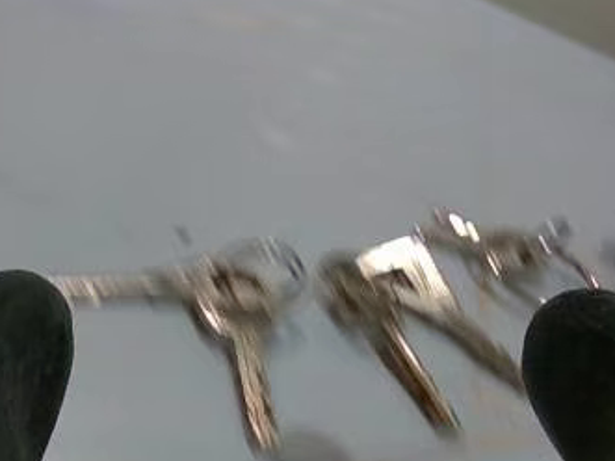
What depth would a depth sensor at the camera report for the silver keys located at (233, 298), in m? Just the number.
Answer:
0.179
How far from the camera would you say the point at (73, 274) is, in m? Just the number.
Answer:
0.176
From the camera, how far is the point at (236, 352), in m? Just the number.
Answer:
0.164
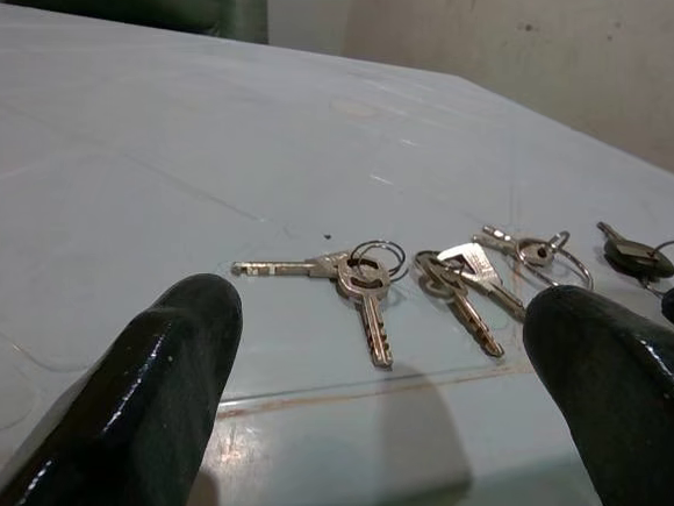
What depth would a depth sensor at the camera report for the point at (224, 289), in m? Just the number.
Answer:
0.098
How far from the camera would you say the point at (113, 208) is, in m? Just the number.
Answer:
0.207
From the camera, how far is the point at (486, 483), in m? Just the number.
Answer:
0.123
